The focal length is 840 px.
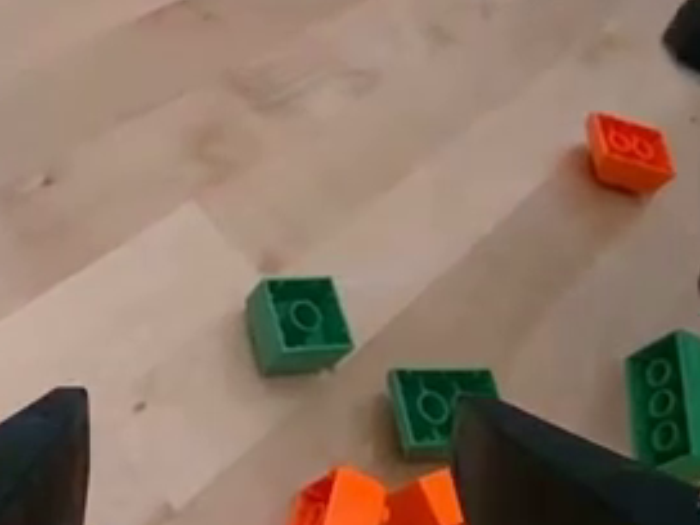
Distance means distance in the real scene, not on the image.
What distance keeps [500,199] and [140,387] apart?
0.231 meters

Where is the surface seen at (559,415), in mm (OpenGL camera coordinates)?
(92, -69, -397)

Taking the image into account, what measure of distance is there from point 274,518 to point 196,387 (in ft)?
0.186

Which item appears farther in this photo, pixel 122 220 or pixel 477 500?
pixel 122 220

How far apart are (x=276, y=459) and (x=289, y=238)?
0.104m

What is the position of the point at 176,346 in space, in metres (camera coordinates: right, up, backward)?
(-0.068, -0.033, -0.319)

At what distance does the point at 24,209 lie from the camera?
1.037 feet

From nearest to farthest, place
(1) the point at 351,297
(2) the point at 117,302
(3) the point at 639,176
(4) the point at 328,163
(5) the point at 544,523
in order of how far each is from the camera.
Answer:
(5) the point at 544,523 → (2) the point at 117,302 → (1) the point at 351,297 → (4) the point at 328,163 → (3) the point at 639,176

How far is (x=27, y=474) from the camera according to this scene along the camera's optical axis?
7.4 centimetres

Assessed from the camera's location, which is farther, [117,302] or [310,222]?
[310,222]

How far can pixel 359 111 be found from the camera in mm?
440

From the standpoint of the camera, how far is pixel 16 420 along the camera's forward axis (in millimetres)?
89

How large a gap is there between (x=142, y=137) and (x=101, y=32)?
6.2cm

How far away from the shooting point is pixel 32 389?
28.1 centimetres

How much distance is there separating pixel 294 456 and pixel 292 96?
7.42 inches

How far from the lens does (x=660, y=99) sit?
1.911 ft

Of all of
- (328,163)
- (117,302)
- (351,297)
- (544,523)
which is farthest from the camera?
(328,163)

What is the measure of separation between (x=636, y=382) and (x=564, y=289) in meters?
0.055

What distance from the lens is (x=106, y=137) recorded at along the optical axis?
13.93 inches

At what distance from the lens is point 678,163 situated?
0.553 metres

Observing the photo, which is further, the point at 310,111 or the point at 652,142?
the point at 652,142

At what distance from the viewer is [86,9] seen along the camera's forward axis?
386 millimetres

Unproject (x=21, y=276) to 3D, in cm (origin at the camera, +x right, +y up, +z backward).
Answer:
(-12.5, -0.5, -30.1)
